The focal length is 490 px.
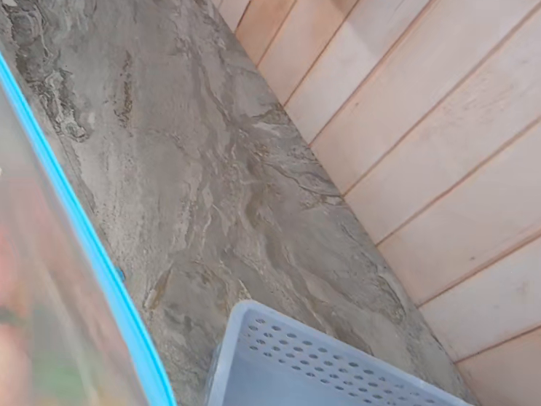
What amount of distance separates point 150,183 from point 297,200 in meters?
0.184

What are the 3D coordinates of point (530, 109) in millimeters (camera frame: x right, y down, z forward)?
(222, -78, 492)

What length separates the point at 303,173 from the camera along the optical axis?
0.641m

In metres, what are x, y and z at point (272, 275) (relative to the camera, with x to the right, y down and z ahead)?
(-0.003, 0.073, 0.541)

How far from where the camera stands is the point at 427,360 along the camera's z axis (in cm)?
57.5

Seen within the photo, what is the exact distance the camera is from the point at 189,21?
0.706 metres

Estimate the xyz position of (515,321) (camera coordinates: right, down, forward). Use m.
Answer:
(0.232, 0.109, 0.546)

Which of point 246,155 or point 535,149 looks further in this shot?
point 246,155

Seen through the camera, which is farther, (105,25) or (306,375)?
(105,25)

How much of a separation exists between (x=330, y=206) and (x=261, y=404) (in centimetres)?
25.4

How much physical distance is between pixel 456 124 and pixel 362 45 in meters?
0.134

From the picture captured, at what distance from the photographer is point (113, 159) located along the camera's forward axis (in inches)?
20.77

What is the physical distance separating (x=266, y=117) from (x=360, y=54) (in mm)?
140

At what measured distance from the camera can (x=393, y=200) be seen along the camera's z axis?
2.009 ft

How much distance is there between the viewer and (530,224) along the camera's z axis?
51.6 cm

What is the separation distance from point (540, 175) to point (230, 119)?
33.1 centimetres

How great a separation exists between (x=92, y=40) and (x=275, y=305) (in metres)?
0.389

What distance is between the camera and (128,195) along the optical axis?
51.3 cm

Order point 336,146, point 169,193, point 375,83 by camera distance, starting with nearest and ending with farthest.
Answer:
1. point 169,193
2. point 375,83
3. point 336,146

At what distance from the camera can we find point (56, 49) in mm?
573

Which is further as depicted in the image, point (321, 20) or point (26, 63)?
point (321, 20)

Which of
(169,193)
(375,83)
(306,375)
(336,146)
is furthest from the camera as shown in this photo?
(336,146)

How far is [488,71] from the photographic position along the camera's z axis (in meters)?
0.507
